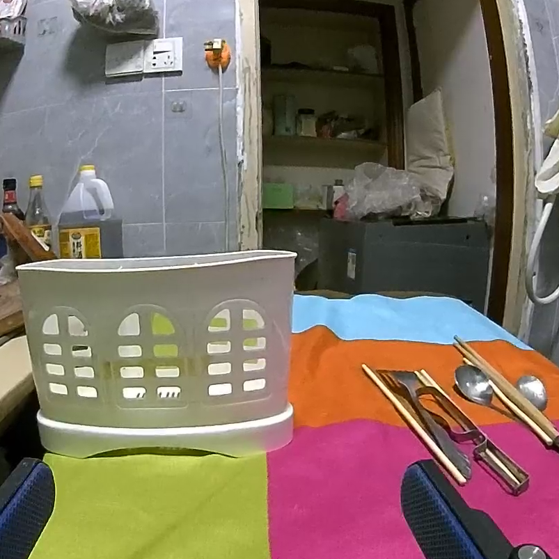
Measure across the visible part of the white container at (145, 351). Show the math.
Actual size ≈ 17.1 cm
Edge pixels: (31, 363), (289, 351)
Size in pixels = √((289 - 31)² + (363 - 351)²) = 258 px
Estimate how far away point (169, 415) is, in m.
0.27
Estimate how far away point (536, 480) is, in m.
0.21
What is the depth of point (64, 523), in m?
0.20
